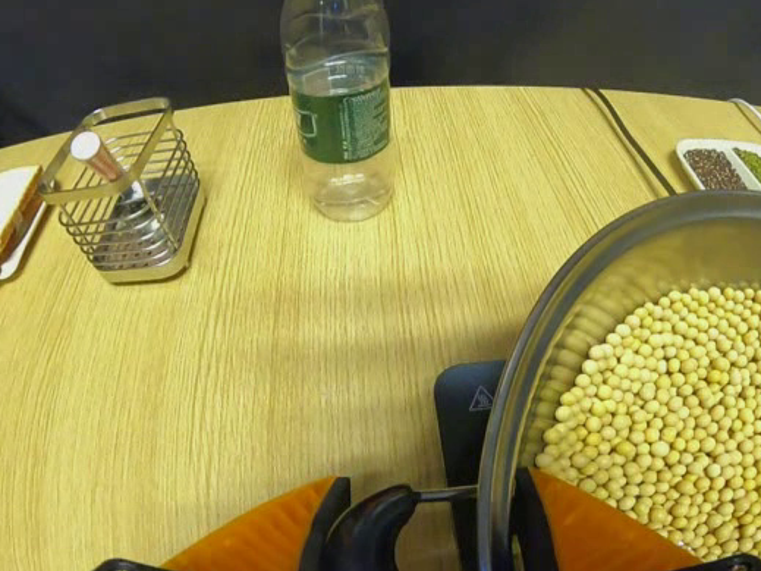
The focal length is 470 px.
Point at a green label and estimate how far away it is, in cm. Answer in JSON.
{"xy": [340, 121], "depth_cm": 25.9}
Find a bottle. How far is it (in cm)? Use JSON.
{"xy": [335, 25], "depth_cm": 21.2}
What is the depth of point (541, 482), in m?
0.127
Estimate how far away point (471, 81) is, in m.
0.473
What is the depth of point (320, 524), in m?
0.107
